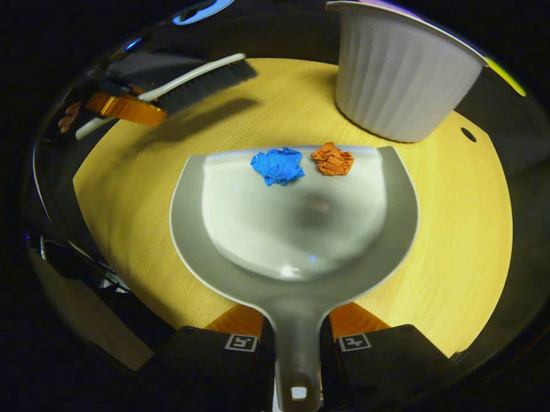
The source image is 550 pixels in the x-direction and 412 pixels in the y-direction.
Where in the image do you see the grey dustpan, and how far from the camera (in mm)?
(294, 269), 152 mm

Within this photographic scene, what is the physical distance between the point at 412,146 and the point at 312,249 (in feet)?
0.749

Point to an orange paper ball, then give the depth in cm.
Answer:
(333, 159), 16.5 cm

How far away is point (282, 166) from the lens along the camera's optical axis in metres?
0.174

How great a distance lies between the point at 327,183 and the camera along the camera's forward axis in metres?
0.176

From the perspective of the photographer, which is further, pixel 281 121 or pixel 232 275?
pixel 281 121

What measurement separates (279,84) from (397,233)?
0.365 metres

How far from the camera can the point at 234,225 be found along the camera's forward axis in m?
0.176

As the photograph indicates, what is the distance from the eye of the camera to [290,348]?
71 mm

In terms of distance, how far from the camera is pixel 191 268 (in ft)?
0.388

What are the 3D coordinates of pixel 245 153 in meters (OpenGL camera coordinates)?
(-0.033, 0.064, -0.189)

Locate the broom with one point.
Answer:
[197,85]

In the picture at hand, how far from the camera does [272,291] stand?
12.6 centimetres

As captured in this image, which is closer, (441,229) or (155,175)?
(441,229)

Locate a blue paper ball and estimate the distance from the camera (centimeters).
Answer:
(277, 166), 17.4 centimeters

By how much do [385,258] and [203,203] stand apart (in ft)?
0.599

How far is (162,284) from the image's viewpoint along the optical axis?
180mm

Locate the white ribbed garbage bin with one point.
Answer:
(397, 80)

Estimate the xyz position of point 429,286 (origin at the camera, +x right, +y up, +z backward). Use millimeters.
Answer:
(170, -103, -130)

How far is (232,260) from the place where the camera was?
16.2 cm

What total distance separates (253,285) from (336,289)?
0.212ft
